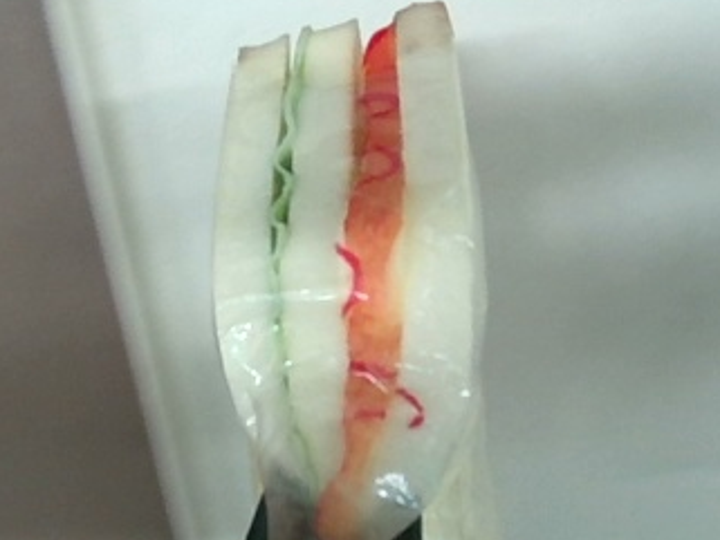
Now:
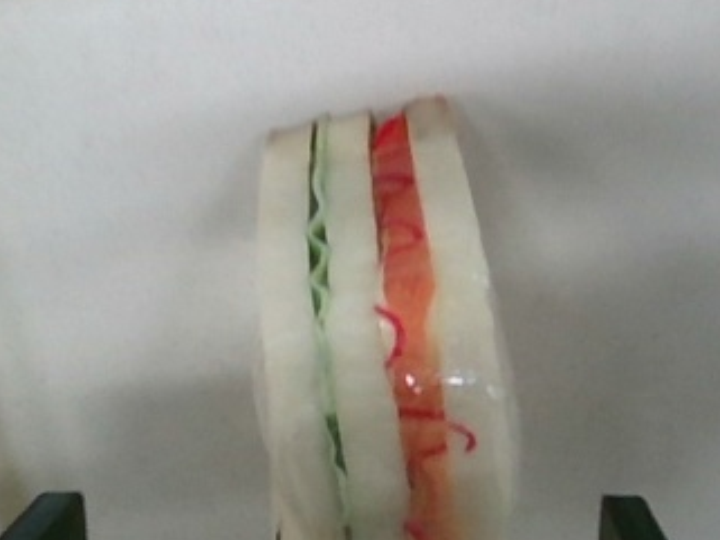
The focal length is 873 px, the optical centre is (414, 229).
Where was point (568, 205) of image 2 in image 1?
[645, 98]
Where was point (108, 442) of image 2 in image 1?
hidden
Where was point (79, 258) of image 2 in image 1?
[224, 132]
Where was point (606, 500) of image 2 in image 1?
on the gripper
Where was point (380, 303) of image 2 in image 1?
moved
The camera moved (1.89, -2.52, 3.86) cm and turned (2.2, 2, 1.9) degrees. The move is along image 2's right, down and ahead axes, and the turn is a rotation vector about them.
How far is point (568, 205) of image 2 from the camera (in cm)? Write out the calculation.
In image 1: (645, 98)
Lens distortion: small
With the camera's turn undone = (645, 98) rotated by (-2.2, -2, -1.9) degrees = (608, 126)
Parallax in y = 126 − 205 = -79 px
Pixels from centre = 126 − 229 = -103 px
Depth = (focal length × move down − pixels from centre × move ahead) / parallax = (873 × (-2.52) − (-103) × 3.86) / (-79) = (-2199.96 − (-397.58)) / (-79) = -1802.38 / (-79) = 22.8 cm
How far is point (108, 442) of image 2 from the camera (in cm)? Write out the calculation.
In image 1: hidden, so can't triangulate
Estimated depth ≈ 23.9 cm
